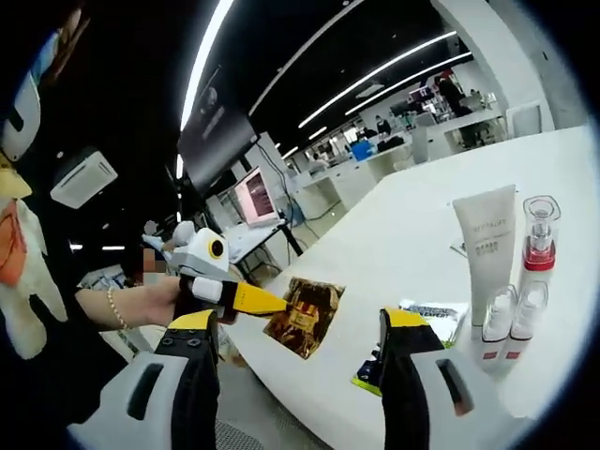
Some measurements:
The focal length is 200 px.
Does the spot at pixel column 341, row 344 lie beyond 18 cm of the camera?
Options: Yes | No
Yes
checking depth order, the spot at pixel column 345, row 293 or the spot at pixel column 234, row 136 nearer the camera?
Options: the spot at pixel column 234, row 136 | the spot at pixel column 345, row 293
the spot at pixel column 345, row 293
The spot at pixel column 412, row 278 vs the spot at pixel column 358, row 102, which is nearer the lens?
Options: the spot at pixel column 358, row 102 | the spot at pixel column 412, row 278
the spot at pixel column 412, row 278
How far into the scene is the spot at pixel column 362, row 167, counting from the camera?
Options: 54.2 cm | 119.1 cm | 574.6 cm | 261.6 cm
261.6 cm
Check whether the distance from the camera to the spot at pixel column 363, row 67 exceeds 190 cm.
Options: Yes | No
Yes
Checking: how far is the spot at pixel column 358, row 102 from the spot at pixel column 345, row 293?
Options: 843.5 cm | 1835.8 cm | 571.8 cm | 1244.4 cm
571.8 cm
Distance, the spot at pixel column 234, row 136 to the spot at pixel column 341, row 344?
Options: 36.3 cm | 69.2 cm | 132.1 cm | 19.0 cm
69.2 cm
